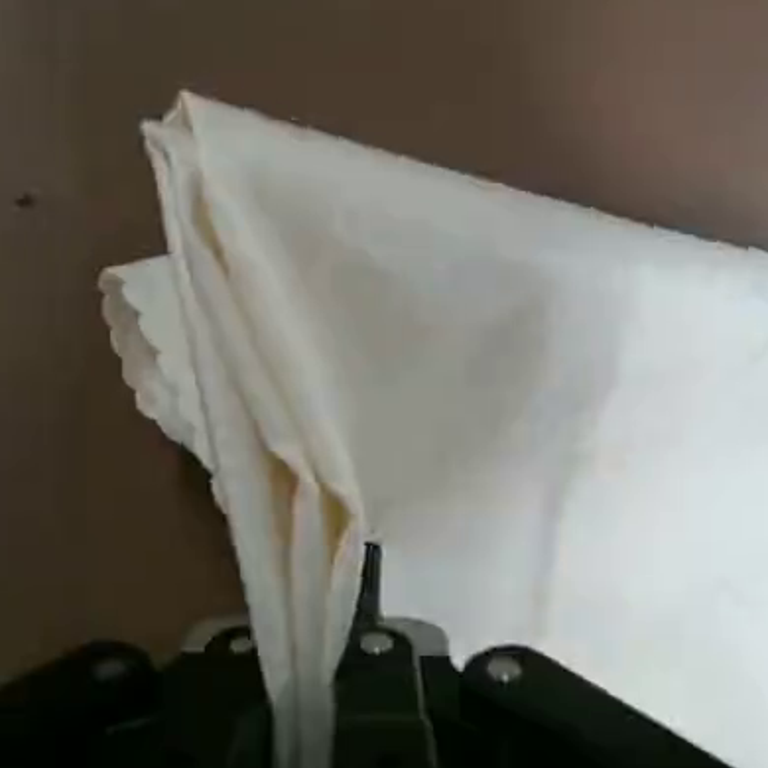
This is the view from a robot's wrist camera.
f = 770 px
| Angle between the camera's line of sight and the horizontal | 64 deg |
